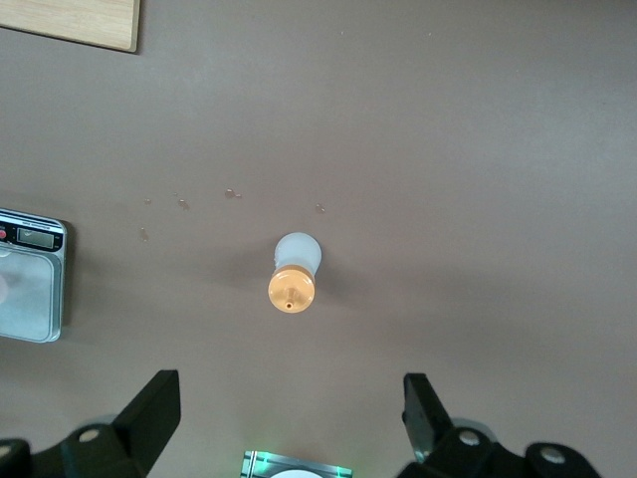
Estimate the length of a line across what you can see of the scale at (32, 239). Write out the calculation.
Real span ≈ 19.7 cm
Edges: (33, 215), (33, 341)
Span in pixels = 341 - 215 = 126 px
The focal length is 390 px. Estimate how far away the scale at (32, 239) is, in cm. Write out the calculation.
Depth = focal length · real span / span in pixels = 390 · 19.7 / 126 = 61.0 cm
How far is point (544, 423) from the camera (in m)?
0.65
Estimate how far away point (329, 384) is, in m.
0.64
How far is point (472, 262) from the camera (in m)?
0.59
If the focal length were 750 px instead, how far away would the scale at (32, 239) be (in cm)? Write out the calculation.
Depth = focal length · real span / span in pixels = 750 · 19.7 / 126 = 117.3 cm
